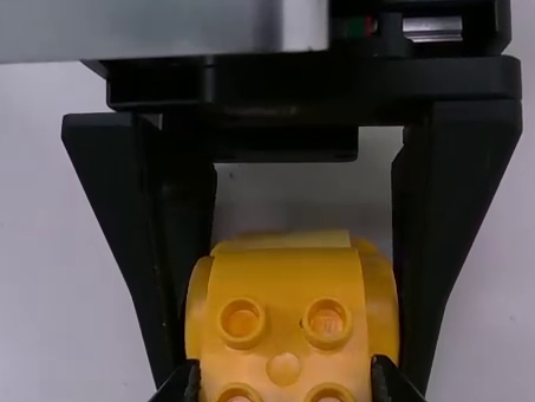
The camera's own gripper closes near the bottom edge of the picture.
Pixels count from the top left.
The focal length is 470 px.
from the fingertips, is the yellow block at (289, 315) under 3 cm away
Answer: Yes
